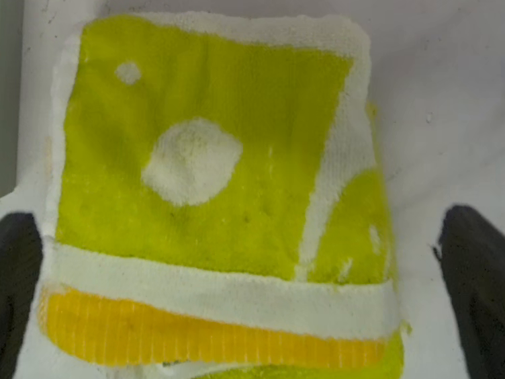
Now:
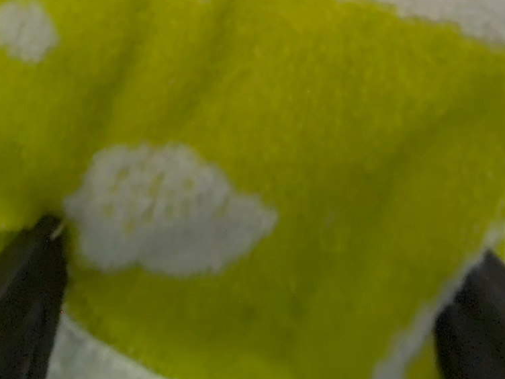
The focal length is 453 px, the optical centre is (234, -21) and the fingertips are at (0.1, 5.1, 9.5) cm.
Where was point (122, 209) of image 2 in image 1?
[181, 150]
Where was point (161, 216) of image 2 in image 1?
[197, 151]
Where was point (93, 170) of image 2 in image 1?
[166, 133]
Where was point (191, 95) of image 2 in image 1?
[198, 94]
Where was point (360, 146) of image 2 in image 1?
[268, 104]
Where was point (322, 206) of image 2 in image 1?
[259, 135]
